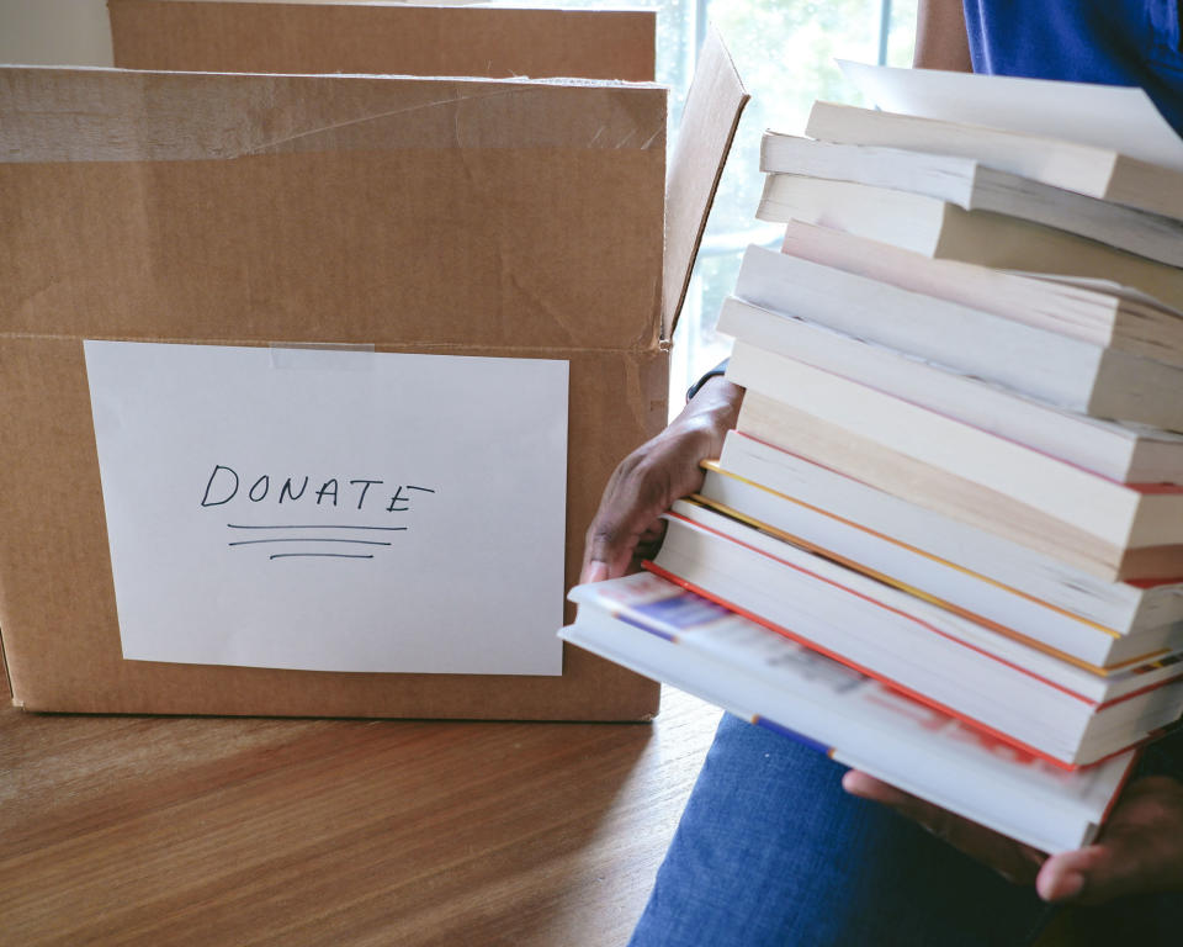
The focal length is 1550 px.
The photo places the box flap at pixel column 699, row 168 at a depth of 0.880 m.
In this image, the depth of the white printed page at pixel column 333, row 508 is roughly 0.910 m.
Point column 1136, row 269 is at a depth of 0.681 m.
Of the book at pixel column 841, row 712 and point column 56, row 634, the camera is farther from point column 56, row 634.
The camera's distance to point column 226, row 30 is greater than its distance to point column 635, row 223 by 0.138 m.
Measured in 3D, the distance from the book at pixel column 841, row 712 to the box flap at pixel column 699, row 168 is 0.355 m.
